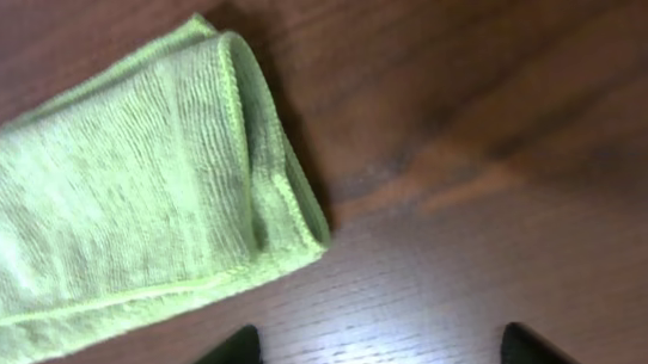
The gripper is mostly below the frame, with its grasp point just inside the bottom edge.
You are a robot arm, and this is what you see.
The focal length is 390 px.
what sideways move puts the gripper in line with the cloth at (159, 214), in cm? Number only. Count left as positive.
+8.9

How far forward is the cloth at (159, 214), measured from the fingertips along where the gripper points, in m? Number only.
0.071

